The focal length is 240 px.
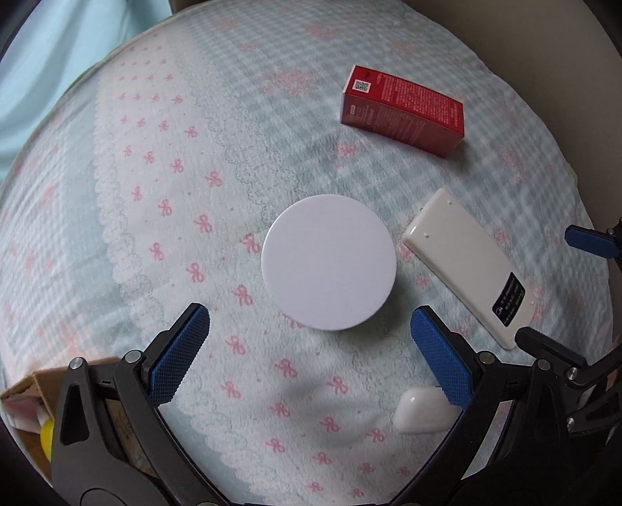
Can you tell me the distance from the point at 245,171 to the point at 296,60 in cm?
15.3

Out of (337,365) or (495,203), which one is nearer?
(337,365)

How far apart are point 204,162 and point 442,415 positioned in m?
0.285

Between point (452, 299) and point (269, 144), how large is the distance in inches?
7.74

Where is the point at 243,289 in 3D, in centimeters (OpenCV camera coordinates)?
(-4.8, 3.6, 16.5)

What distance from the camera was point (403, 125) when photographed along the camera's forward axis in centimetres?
17.3

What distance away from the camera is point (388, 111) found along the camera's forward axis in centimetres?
16.6

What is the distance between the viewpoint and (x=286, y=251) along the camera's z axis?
117 millimetres

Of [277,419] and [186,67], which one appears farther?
[186,67]

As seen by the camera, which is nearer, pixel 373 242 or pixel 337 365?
pixel 373 242

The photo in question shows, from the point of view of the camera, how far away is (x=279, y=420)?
0.144 m

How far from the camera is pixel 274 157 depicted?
18.5 cm

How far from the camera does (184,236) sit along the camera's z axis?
0.170 m

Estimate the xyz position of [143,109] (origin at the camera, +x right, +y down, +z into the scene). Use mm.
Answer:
(-198, -151, 200)

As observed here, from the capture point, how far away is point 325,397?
14.9cm

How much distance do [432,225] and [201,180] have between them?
0.186 meters

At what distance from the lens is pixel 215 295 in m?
0.163

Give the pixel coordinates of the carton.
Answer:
(23, 388)

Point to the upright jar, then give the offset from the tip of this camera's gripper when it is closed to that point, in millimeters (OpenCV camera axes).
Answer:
(329, 262), offset (9, -23, -14)
